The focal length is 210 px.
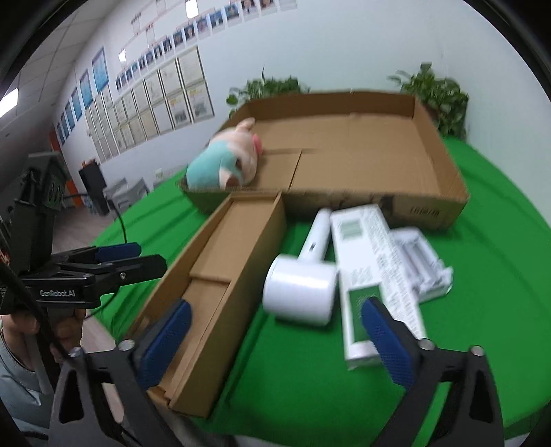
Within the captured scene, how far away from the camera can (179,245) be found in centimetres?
33.1

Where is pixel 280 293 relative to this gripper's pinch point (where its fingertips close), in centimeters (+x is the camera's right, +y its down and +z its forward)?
(0.3, 1.4, 5.3)

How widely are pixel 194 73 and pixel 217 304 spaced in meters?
2.01

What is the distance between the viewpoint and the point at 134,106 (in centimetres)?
176.0

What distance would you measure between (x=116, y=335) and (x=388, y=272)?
0.34 metres

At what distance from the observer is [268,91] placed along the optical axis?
1.05 metres

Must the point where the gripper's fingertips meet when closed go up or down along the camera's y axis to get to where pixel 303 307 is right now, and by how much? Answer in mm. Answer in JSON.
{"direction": "down", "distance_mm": 25}

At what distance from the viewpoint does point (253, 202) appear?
298mm

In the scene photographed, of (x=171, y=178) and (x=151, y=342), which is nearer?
(x=151, y=342)

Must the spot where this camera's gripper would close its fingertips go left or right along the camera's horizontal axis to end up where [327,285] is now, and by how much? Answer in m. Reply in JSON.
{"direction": "right", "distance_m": 0.043}

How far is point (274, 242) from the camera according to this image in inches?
10.43

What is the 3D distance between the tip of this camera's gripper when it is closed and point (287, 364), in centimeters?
9.2

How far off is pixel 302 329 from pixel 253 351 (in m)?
0.05

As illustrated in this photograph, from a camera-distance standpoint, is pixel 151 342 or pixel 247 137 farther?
pixel 247 137

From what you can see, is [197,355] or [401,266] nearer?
[197,355]

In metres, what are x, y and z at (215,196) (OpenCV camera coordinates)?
(-0.099, -0.066, 0.336)

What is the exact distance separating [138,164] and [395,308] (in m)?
3.12

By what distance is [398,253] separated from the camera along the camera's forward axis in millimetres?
187

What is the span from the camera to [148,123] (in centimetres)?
186.7

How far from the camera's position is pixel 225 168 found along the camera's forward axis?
0.32 m

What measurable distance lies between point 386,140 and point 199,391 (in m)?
0.54

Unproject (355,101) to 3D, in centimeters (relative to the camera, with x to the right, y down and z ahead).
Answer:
(20.9, -35.1, 44.1)

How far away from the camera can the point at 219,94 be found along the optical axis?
1.43 metres

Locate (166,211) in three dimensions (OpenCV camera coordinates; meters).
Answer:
(-0.257, -0.060, 0.450)

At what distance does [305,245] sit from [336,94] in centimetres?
44.7

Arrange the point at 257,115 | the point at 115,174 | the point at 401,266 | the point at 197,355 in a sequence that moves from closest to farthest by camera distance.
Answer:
the point at 197,355
the point at 401,266
the point at 257,115
the point at 115,174

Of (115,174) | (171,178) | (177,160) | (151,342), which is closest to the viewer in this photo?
(151,342)
